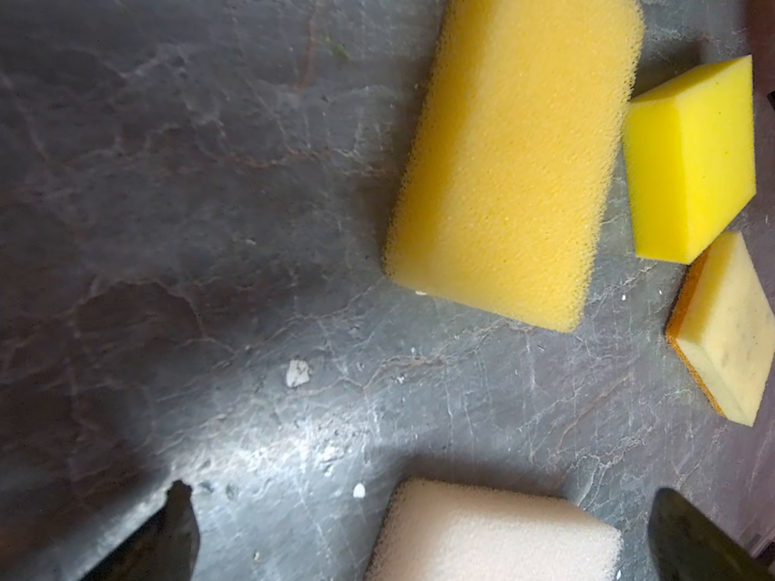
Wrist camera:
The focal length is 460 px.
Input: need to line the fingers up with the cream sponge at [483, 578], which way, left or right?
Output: right
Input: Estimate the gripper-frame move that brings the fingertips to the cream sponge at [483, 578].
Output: 20 mm right, then 60 mm down, then 24 mm forward
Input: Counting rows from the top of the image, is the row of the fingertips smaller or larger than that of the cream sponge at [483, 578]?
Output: smaller
